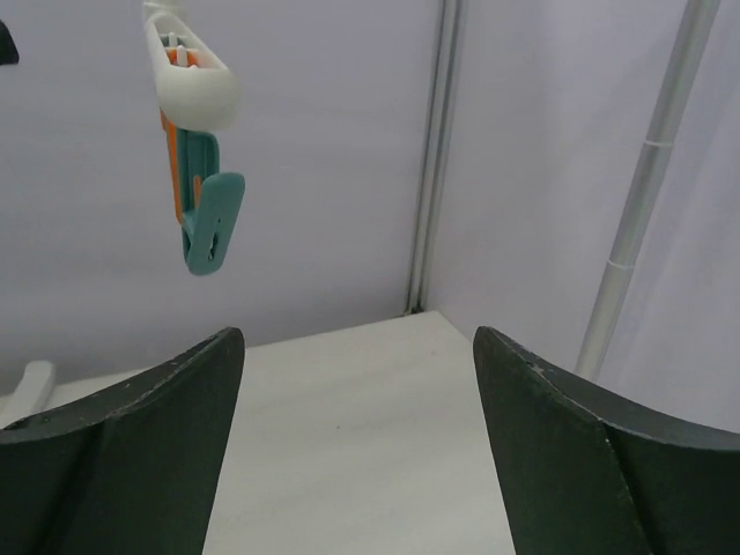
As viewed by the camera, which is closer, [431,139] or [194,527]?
[194,527]

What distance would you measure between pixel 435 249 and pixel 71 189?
0.54 meters

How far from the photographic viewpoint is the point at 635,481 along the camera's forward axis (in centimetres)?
6.1

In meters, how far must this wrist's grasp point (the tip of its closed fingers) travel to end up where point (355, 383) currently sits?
0.49

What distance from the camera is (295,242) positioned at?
69.8 cm

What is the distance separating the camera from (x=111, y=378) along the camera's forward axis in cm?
60.4

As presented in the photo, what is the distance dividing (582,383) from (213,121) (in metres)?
0.12

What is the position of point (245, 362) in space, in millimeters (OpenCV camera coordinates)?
(-177, 116, 644)

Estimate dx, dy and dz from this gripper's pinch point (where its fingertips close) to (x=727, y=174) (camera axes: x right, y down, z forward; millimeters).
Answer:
(297, -108, 218)

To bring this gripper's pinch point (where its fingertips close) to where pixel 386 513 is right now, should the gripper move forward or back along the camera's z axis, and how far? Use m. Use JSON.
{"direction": "forward", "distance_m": 0.301}

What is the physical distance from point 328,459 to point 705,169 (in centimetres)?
46.0

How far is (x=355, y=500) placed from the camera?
0.46m

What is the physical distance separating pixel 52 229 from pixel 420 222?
0.52 m

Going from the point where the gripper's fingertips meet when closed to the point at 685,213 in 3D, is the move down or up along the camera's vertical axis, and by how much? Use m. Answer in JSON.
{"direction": "up", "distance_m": 0.081}

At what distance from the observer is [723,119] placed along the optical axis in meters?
0.36

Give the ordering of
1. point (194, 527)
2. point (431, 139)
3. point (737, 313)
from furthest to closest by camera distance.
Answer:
point (431, 139) > point (737, 313) > point (194, 527)

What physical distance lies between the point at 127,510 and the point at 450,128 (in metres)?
0.69

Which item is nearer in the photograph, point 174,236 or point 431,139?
point 174,236

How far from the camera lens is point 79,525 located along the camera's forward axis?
66mm

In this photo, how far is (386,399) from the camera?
1.954 ft

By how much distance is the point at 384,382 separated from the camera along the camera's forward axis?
62.6 centimetres

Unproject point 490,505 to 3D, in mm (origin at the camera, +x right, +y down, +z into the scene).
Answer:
(125, 233, 465)

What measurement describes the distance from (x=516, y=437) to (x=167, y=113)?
0.435 feet

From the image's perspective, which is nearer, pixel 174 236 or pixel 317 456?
pixel 317 456

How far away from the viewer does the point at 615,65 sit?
1.418 feet

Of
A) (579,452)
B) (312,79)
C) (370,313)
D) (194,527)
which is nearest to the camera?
(579,452)

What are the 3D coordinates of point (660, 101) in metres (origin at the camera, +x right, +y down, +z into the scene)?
(0.220, -0.136, 0.339)
